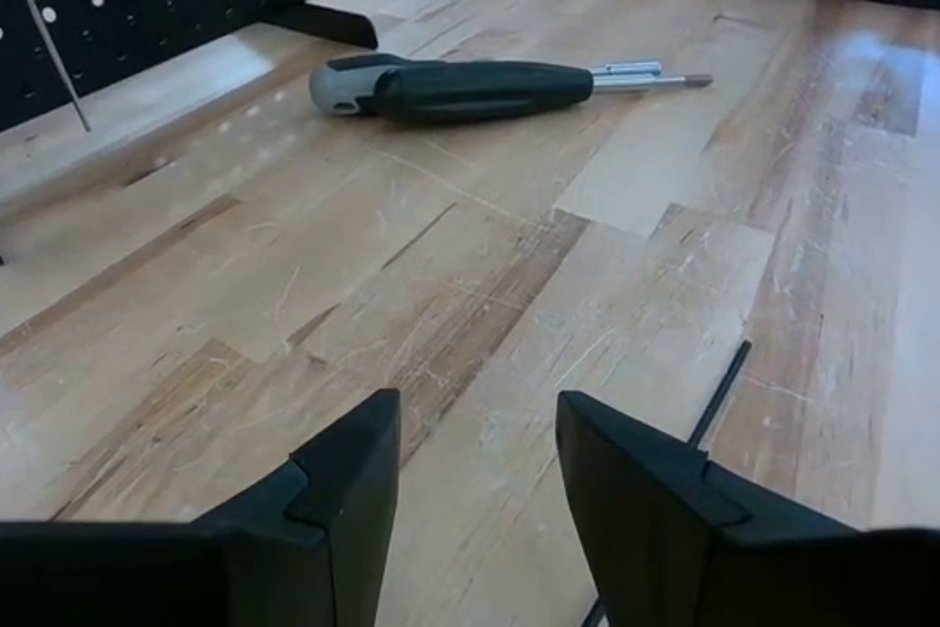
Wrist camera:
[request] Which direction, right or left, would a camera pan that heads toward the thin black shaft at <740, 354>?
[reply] Right
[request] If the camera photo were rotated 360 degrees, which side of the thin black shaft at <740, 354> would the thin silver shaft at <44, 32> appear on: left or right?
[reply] Left
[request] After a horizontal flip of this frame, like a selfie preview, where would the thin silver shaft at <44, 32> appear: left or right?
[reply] Right
